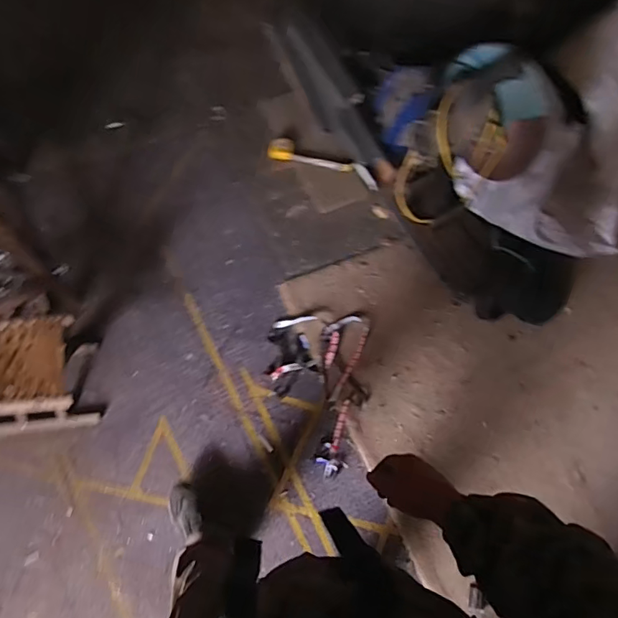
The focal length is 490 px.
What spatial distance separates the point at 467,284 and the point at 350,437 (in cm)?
63.0

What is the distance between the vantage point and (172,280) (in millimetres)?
1523

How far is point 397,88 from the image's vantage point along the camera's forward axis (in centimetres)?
170.2

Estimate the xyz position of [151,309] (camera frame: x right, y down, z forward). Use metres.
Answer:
(-0.491, 0.006, 1.493)

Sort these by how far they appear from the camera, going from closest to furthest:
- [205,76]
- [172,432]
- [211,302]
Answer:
[172,432] → [211,302] → [205,76]

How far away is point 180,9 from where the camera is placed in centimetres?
175.1

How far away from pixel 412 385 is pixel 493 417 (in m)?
0.26

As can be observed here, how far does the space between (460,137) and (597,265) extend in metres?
0.79

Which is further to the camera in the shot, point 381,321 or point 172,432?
point 381,321

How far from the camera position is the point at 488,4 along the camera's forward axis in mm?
2205

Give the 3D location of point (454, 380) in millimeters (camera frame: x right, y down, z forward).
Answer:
(445, 230, 1538)

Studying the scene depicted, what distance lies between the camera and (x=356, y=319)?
1.55m

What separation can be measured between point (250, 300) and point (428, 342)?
0.58 meters

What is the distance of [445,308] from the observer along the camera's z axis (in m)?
1.61

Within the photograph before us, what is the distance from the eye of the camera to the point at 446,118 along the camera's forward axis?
134.3 centimetres

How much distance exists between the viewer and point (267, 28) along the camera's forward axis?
1819 millimetres

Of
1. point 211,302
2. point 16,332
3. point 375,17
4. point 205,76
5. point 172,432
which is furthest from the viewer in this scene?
point 375,17

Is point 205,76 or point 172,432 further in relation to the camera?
point 205,76

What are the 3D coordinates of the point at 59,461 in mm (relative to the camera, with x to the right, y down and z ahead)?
(-697, 428, 1280)

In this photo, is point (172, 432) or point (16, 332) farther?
point (172, 432)

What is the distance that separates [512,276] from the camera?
161.5cm

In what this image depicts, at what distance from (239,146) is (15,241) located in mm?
812

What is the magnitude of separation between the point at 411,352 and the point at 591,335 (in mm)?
716
